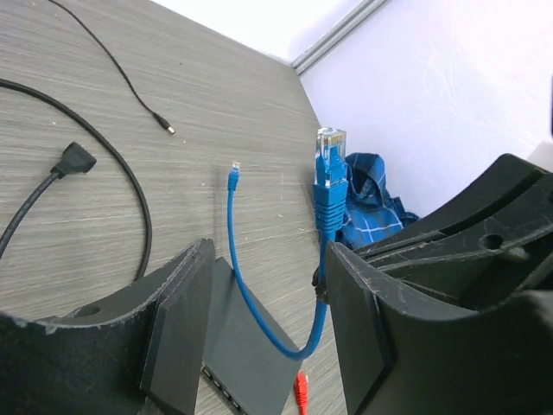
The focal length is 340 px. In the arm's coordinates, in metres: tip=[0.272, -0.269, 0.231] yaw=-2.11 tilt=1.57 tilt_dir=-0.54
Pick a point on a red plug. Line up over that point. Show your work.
Red plug: at (300, 386)
Where the gripper would land: (84, 356)
Gap right in the image ≈ 0.245 m
Gap up in the image ≈ 0.014 m, ignoring height (the point only appears below the landing spot because of the viewpoint)
Image right, in the arm's axes = (cos(yaw), sin(yaw)) = (cos(-2.11), sin(-2.11)) = (-0.513, -0.858)
Image up, in the arm's axes = (-sin(yaw), cos(yaw)) = (0.858, -0.513)
Move = gap right × image right + gap up × image up = 0.245 × (-0.513, -0.858) + 0.014 × (0.858, -0.513) = (-0.114, -0.217) m
Target = tip + move = (0.272, -0.269) + (-0.114, -0.217) = (0.158, -0.486) m
Distance to move = √((-0.114)² + (-0.217)²) = 0.245 m
Lined up already (within 0.02 m)? 0.245 ≥ 0.02, so no
